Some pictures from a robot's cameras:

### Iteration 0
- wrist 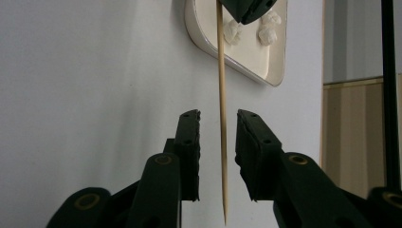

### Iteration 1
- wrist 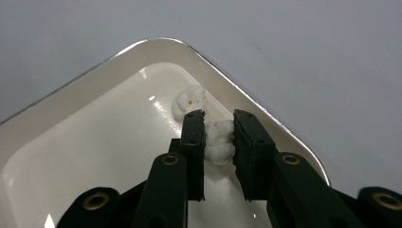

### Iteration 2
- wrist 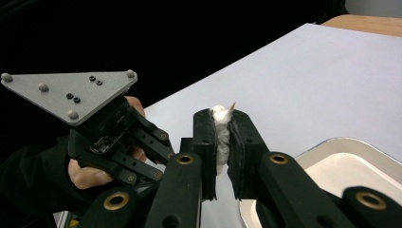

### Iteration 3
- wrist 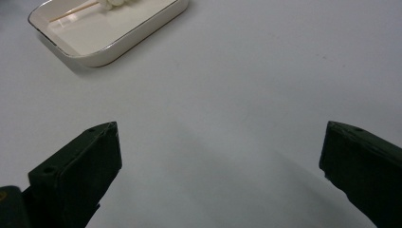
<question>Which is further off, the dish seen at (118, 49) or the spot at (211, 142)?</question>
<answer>The dish seen at (118, 49)</answer>
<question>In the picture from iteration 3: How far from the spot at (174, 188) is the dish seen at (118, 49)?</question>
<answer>5 in</answer>
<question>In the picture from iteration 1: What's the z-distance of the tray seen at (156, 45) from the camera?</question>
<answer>6 in</answer>
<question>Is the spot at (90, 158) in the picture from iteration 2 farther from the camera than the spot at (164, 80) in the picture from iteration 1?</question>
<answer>Yes</answer>
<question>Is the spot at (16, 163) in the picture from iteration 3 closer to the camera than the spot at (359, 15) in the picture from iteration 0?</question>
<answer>Yes</answer>
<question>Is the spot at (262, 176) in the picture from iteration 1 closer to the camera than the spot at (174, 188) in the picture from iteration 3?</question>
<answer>Yes</answer>
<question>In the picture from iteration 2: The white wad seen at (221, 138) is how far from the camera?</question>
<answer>4 in</answer>
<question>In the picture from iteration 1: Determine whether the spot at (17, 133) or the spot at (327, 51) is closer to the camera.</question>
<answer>The spot at (17, 133)</answer>
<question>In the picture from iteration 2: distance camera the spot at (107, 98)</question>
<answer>6 in</answer>
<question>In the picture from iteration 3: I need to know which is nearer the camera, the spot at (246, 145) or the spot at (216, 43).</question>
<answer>The spot at (246, 145)</answer>
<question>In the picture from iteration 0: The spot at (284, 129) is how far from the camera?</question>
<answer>11 in</answer>
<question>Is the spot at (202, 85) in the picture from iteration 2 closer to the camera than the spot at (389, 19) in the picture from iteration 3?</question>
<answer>No</answer>
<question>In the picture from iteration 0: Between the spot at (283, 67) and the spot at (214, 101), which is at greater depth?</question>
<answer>The spot at (283, 67)</answer>
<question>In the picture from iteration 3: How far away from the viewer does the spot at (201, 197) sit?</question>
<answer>4 in</answer>
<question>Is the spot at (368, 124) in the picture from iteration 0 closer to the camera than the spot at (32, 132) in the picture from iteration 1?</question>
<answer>No</answer>
